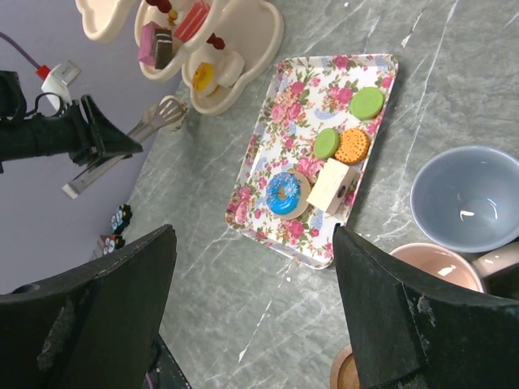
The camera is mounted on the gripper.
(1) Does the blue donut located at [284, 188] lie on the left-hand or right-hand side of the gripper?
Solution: Right
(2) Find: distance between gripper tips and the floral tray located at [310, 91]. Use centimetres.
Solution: 39.7 centimetres
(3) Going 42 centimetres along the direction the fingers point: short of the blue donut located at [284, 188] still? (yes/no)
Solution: No
